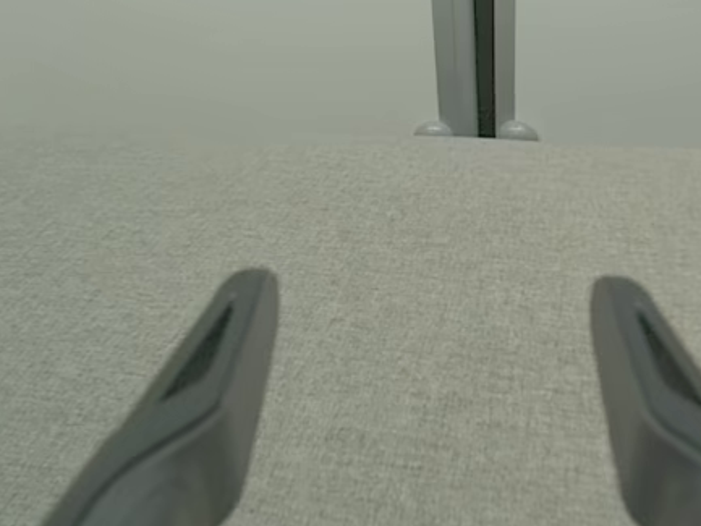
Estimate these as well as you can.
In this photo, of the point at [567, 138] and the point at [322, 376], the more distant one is the point at [567, 138].
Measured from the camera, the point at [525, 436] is 223 millimetres away.
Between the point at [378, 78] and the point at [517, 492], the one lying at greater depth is the point at [378, 78].
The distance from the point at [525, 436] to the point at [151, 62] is 656 millimetres.
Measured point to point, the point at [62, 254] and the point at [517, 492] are 222 millimetres apart.
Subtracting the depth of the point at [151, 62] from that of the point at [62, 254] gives -440 millimetres.
